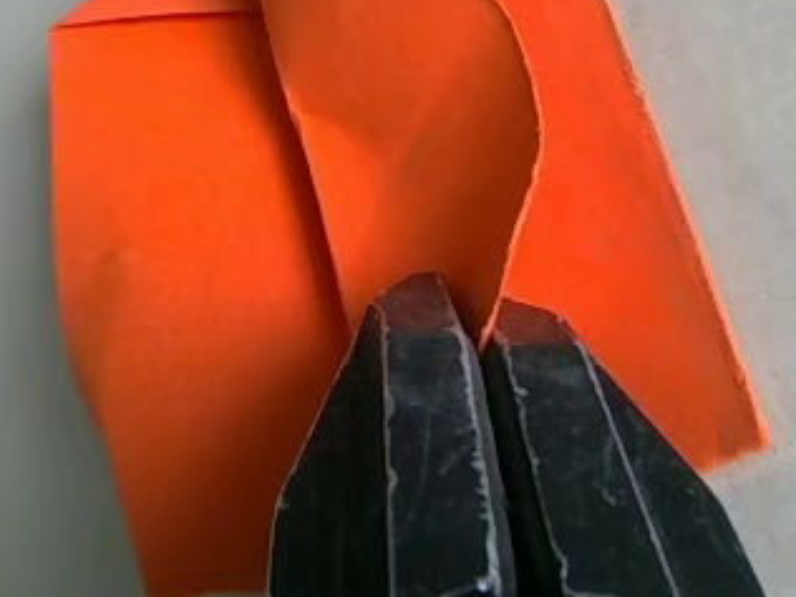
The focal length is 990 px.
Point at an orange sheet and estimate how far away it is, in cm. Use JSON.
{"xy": [358, 79], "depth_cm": 12.0}
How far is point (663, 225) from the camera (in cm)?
10.5
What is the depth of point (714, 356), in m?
0.098
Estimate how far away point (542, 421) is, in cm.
7.2
